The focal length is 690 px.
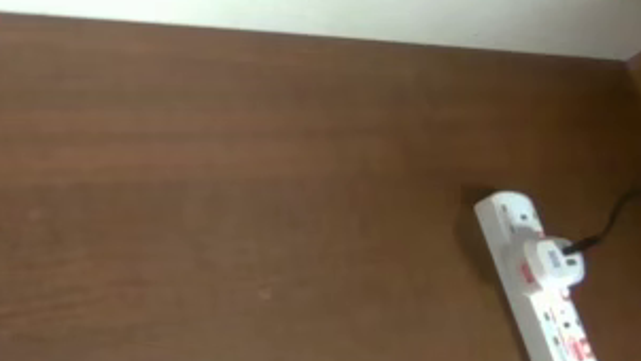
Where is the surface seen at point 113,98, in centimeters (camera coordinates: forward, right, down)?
(53.5, -16.6, -6.5)

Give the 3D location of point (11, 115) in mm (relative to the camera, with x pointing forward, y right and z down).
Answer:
(480, -226, -47)

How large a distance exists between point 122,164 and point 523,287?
38.2 cm

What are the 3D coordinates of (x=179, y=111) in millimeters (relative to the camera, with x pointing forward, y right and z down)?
(565, -119, -57)

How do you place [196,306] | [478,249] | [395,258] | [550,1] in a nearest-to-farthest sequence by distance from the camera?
[196,306], [395,258], [478,249], [550,1]

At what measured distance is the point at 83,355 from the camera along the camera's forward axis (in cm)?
43.8

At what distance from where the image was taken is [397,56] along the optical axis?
0.755 metres

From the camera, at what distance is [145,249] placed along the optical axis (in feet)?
1.623

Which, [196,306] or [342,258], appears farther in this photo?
[342,258]

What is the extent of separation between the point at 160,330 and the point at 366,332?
0.588 ft

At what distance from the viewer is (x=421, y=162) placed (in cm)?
70.0

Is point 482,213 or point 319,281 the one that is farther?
point 482,213

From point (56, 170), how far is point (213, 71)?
0.179 meters

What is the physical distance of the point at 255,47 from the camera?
0.646 metres

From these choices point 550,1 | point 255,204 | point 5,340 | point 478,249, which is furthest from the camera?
point 550,1

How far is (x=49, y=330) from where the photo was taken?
43.2 cm

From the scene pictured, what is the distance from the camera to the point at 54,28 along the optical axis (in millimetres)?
532

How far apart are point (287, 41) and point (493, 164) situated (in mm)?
262

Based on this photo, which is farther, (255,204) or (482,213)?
(482,213)

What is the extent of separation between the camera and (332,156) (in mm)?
639

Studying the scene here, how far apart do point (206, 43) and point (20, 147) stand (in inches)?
8.10

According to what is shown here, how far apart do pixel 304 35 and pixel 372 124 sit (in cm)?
11.1

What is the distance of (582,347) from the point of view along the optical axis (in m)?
0.671
